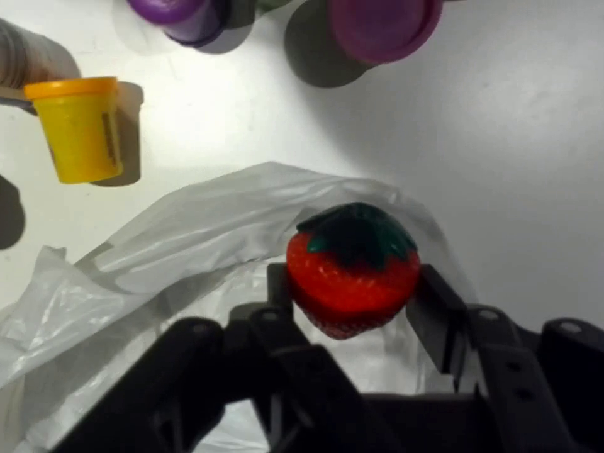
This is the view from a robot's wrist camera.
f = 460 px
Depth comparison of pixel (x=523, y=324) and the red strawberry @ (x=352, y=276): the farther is pixel (x=523, y=324).
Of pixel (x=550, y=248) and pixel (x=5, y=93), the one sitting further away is pixel (x=550, y=248).
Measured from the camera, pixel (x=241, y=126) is 28.1 centimetres away.
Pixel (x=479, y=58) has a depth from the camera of 26.8 centimetres.
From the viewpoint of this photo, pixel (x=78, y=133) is 24.1 centimetres away.
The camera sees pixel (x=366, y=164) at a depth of 28.1 centimetres.
